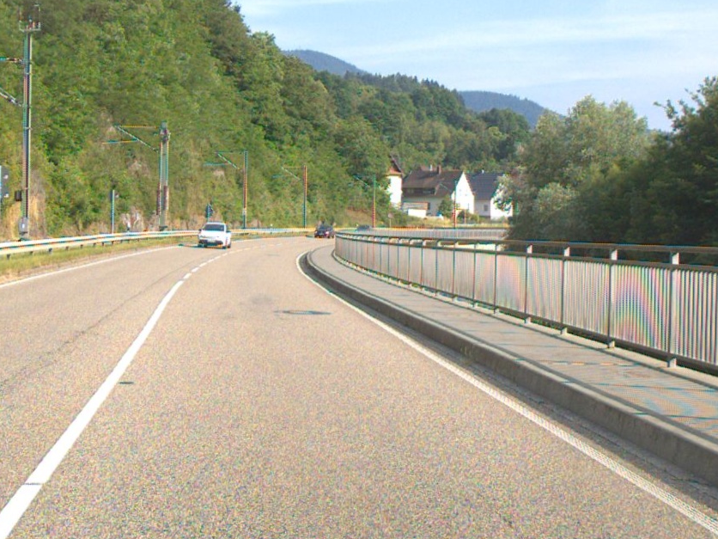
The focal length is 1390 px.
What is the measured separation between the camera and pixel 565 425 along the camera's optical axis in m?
11.1

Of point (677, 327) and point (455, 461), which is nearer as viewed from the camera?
point (455, 461)

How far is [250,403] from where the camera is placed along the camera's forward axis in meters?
12.0

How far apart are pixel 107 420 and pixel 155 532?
3.97m

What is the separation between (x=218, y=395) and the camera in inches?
496

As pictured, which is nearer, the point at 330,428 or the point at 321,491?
the point at 321,491

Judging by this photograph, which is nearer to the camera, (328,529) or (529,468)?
(328,529)

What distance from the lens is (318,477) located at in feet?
28.0

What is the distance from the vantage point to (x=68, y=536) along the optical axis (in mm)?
6743

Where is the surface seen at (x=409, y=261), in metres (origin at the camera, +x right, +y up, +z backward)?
(1.25, 0.18, -35.01)

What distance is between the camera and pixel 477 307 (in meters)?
25.2

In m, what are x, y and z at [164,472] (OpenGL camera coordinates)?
(-1.20, -1.19, -8.51)

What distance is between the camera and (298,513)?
731 centimetres

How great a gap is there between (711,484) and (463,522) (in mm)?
2197

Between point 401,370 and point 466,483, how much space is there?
699 centimetres

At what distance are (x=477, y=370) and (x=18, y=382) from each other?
5.09m

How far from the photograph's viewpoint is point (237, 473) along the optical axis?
28.3ft

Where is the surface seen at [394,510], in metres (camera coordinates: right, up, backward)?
(0.18, -1.22, -7.47)

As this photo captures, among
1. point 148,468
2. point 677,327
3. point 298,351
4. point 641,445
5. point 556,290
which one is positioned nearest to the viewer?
point 148,468

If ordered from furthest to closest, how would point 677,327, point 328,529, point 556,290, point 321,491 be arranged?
point 556,290, point 677,327, point 321,491, point 328,529

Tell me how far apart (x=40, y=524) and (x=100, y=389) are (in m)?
5.73

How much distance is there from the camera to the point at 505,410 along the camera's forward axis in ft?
39.4

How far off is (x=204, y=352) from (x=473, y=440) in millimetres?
7122
